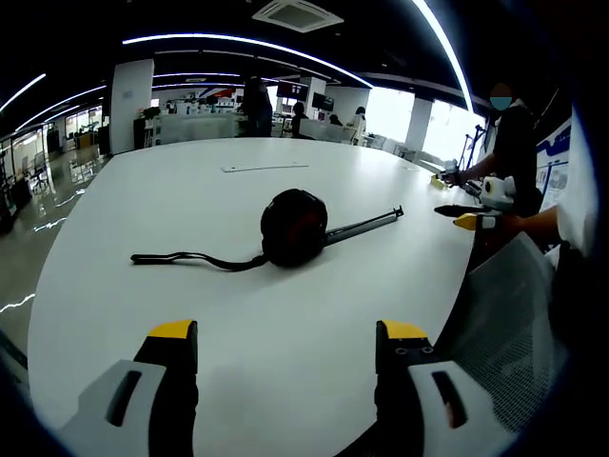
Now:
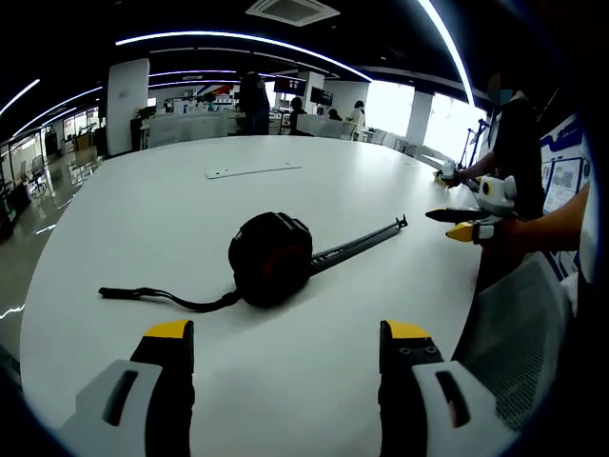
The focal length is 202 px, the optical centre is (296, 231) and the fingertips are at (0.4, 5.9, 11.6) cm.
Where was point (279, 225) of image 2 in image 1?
[304, 197]
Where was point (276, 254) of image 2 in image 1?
[302, 220]
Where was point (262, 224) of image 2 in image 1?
[290, 196]
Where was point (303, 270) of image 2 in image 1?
[320, 239]
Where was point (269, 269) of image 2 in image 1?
[294, 234]
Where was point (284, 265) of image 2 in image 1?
[306, 231]
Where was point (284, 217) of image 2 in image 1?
[306, 193]
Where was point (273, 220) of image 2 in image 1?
[299, 193]
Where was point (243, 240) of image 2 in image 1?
[274, 208]
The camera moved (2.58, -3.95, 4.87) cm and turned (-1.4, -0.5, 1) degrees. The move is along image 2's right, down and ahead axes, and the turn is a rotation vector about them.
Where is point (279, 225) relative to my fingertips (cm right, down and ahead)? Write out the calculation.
In image 1: (304, 197)
Lens distortion: small
Without the rotation = (304, 197) rotated by (1.4, 0.5, -1) degrees = (305, 192)
Disparity in y = 192 − 225 = -33 px
Pixels from centre = 192 − 231 = -39 px
Depth = (focal length × move down − pixels from centre × move ahead) / disparity = (202 × (-3.95) − (-39) × 4.87) / (-33) = (-797.9 − (-189.93)) / (-33) = -607.97 / (-33) = 18.4 cm
Right of the camera = (x − centre x) × depth / focal length = (279 − 296) × 18.4 / 202 = -1.5 cm
Down from the camera = (y − centre y) × depth / focal length = (225 − 231) × 18.4 / 202 = -0.5 cm
From the fingertips = (right, down, depth) − fingertips = (-1.5, -0.5, 18.4) − (0.4, 5.9, 11.6) = (-1.9, -6.4, 6.8) cm
Between the fingers? no
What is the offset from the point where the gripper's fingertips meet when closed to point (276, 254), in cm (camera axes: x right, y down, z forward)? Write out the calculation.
In image 1: (302, 220)
Lens distortion: small
Without the rotation = (302, 220) rotated by (1.4, 0.5, -1) degrees = (304, 215)
Disparity in y = 215 − 254 = -39 px
Pixels from centre = 215 − 231 = -16 px
Depth = (focal length × move down − pixels from centre × move ahead) / disparity = (202 × (-3.95) − (-16) × 4.87) / (-39) = (-797.9 − (-77.92)) / (-39) = -719.98 / (-39) = 18.5 cm
Right of the camera = (x − centre x) × depth / focal length = (276 − 296) × 18.5 / 202 = -1.8 cm
Down from the camera = (y − centre y) × depth / focal length = (254 − 231) × 18.5 / 202 = 2.1 cm
From the fingertips = (right, down, depth) − fingertips = (-1.8, 2.1, 18.5) − (0.4, 5.9, 11.6) = (-2.2, -3.8, 6.9) cm
Between the fingers? no
